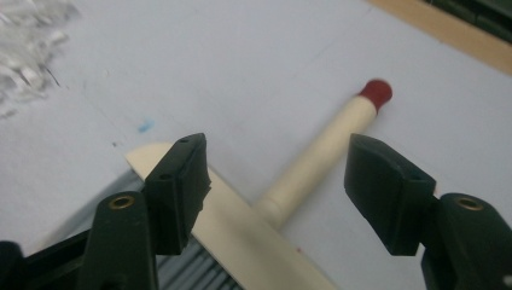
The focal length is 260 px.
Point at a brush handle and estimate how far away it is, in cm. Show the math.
Pixel: (314, 163)
Edge pixels: (314, 140), (337, 160)
Span in the image = √((337 - 314)² + (160 - 140)²) = 30 px
Actual span ≈ 2.1 cm
Depth = focal length × actual span / span in the image = 260 × 2.1 / 30 = 18.2 cm
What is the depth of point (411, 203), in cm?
7.1
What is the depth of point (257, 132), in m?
0.19
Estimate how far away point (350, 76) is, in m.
0.23
